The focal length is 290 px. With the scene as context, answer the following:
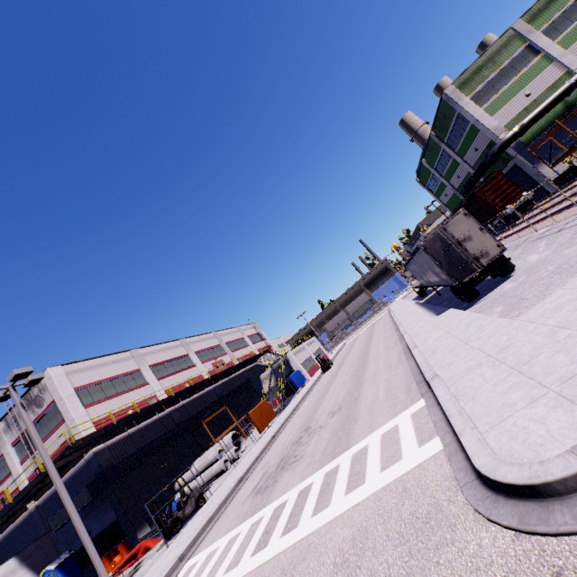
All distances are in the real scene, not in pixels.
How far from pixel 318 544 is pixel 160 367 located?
1232 inches

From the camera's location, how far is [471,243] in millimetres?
14141

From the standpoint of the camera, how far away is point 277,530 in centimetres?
764

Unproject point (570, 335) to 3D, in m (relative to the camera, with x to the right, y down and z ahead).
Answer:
(5.23, 0.88, 5.36)

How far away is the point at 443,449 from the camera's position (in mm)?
5602

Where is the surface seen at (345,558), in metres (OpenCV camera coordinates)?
(0.97, 4.58, 4.90)

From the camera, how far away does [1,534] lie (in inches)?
975

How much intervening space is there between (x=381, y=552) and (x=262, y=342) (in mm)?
54460

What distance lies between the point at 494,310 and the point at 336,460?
27.3ft

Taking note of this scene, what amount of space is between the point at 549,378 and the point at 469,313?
7.51 metres

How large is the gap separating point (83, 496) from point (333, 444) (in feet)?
67.7

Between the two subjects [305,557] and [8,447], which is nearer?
[305,557]

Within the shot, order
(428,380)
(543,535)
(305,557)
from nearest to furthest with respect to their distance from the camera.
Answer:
(543,535) < (305,557) < (428,380)

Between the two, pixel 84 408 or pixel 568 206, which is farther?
pixel 84 408

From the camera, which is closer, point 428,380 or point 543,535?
point 543,535

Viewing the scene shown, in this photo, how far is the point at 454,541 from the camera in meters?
3.74

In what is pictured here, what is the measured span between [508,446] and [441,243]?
1192 centimetres

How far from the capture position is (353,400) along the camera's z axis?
544 inches

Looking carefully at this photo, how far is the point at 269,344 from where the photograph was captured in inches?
2344

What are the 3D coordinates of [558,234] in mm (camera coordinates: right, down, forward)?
(12752, -2533, 13625)

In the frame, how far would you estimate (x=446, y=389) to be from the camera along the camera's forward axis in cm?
699

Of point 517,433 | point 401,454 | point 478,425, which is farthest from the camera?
point 401,454

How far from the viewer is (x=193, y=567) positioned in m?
9.68
